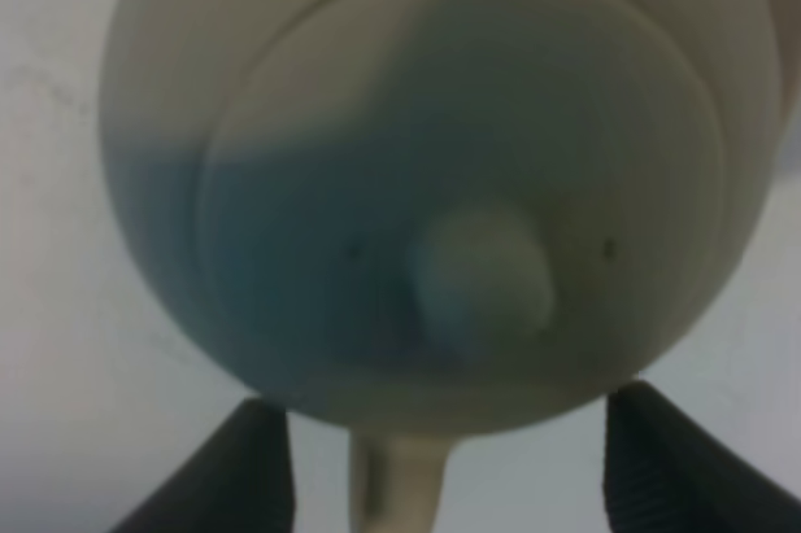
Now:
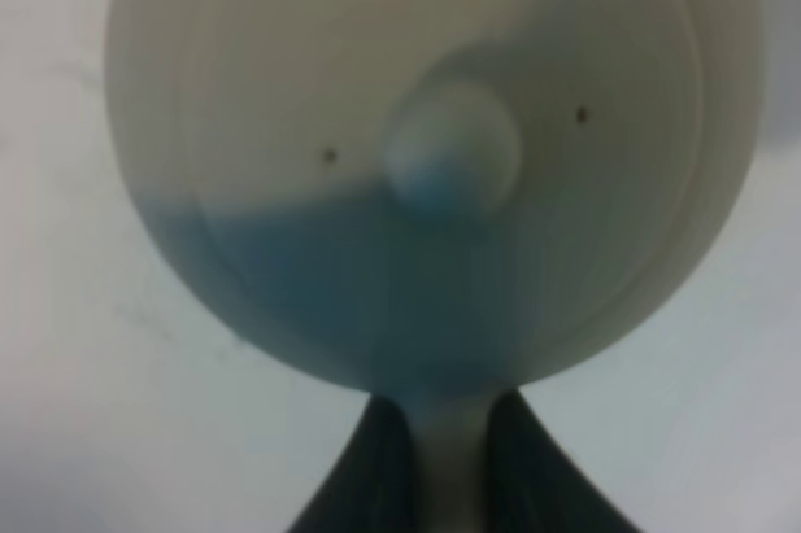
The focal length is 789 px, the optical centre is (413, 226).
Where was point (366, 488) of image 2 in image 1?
on the gripper
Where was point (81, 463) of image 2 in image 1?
[117, 486]
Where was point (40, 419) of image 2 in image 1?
[65, 445]
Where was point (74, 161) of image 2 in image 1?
[40, 169]
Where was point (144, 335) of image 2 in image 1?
[159, 349]
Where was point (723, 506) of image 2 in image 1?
out of view
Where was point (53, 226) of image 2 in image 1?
[34, 243]
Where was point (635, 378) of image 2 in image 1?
[730, 342]
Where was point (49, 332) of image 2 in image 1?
[55, 356]
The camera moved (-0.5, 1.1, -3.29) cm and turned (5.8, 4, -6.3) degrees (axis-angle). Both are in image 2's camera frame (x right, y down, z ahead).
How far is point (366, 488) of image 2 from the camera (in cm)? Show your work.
Same point in image 1: it moves with the camera, so can't triangulate
Depth ≈ 8.9 cm
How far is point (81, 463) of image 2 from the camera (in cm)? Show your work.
Same point in image 1: (117, 486)
Lens distortion: small
Corrected for the turn = (117, 486) rotated by (-5.8, -4, 6.3) degrees = (6, 547)
Shift in y = 547 - 463 = 84 px
Pixels from centre = 547 - 226 = 321 px
Depth = (focal length × move down - pixels from centre × move ahead) / shift = (789 × 1.1 - 321 × (-3.29)) / 84 = (867.9 - (-1056.09)) / 84 = 1923.99 / 84 = 22.9 cm
